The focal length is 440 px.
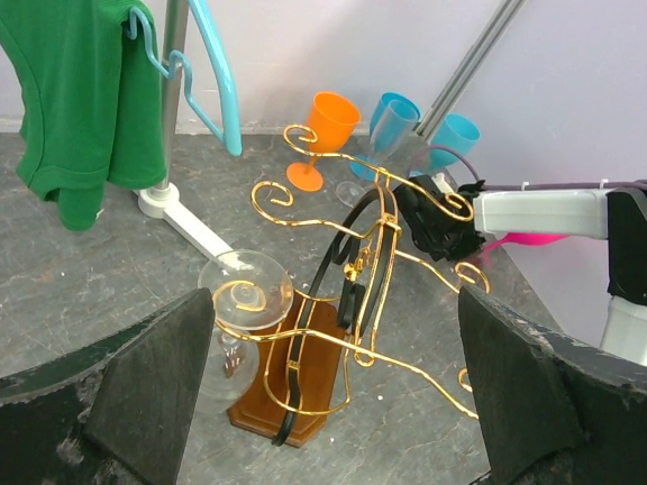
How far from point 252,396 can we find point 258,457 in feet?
0.227

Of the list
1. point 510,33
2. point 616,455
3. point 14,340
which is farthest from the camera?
point 510,33

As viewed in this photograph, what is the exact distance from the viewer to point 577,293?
86.7 cm

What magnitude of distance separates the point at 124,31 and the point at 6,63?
41.1cm

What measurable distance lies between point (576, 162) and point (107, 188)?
846 millimetres

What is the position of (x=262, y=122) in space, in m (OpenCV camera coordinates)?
(-0.121, -0.238, 0.874)

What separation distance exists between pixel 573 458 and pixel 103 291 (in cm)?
59.8

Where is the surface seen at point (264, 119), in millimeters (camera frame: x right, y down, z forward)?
(-117, -244, 872)

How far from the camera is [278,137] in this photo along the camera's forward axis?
895mm

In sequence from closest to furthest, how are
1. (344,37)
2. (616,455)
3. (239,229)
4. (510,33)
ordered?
1. (616,455)
2. (239,229)
3. (344,37)
4. (510,33)

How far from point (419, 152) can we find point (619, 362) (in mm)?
1024

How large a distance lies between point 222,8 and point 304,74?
208mm

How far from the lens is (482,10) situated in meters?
0.896

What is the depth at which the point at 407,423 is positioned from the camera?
0.612 meters

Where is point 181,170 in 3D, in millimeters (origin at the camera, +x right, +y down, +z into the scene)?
(-239, -122, 747)

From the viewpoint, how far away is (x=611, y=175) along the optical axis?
78.6cm

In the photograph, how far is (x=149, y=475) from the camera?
101mm

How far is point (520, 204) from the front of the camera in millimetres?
549

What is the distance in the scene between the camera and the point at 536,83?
0.884m

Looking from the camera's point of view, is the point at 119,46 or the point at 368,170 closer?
the point at 119,46

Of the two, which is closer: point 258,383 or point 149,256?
point 258,383

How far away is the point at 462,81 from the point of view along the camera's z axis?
102.1 centimetres

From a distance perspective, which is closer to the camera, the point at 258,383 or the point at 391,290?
the point at 258,383
